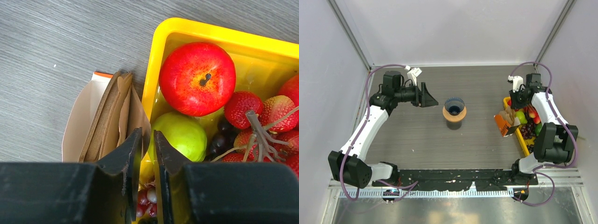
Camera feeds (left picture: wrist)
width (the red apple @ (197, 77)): 7.2 centimetres
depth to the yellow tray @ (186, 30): 16.1 centimetres
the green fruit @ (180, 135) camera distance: 19.3 centimetres
